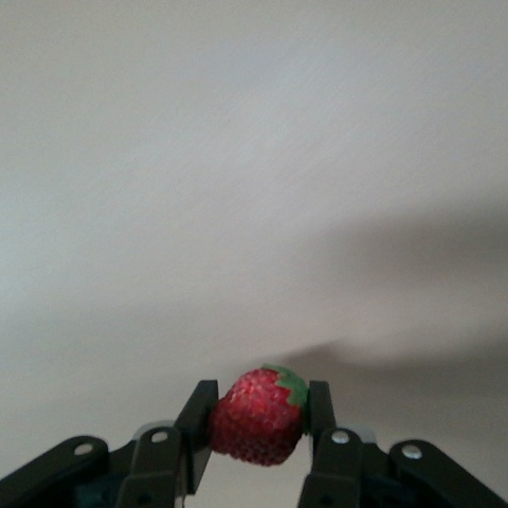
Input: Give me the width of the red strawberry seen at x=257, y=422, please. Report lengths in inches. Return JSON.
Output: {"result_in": 1.2}
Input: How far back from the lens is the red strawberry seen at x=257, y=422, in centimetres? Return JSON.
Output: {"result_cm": 13.3}
